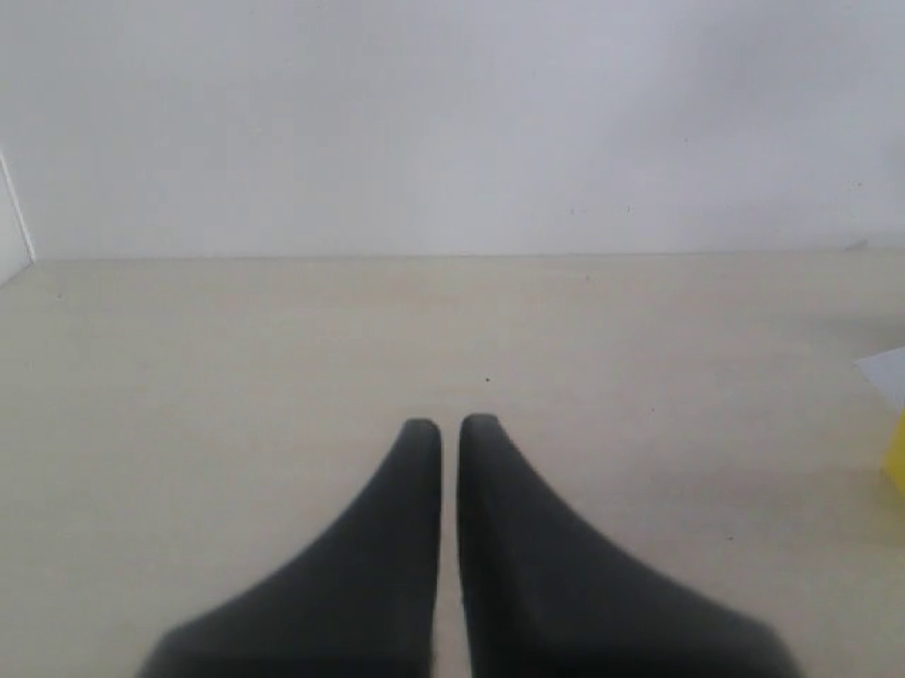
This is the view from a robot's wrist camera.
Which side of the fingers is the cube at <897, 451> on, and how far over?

right by 0.262 m

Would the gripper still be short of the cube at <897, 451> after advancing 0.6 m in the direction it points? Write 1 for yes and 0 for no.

0

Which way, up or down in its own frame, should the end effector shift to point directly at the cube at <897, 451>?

down

